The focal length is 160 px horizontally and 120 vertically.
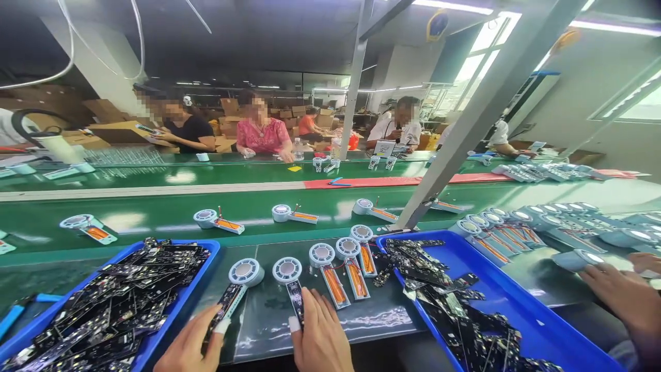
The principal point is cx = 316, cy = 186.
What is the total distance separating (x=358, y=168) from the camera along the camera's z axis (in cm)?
106.8

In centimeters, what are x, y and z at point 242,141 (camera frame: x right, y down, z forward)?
(-55.4, -44.7, 121.3)

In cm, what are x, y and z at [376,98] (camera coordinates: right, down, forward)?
(179.2, -348.8, 483.3)

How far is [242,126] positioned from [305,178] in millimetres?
662

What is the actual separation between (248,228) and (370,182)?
1.981ft

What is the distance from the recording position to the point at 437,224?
1.767 feet

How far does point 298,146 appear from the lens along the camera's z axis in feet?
10.63

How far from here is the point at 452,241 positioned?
473 mm

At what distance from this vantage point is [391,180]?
2.746 ft

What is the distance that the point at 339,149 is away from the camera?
1069mm

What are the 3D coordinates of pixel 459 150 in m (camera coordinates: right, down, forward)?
(0.278, -0.092, 0.314)

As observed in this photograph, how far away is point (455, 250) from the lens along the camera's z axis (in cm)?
44.7

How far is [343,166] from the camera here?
102.6cm

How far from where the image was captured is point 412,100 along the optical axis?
1.18 metres
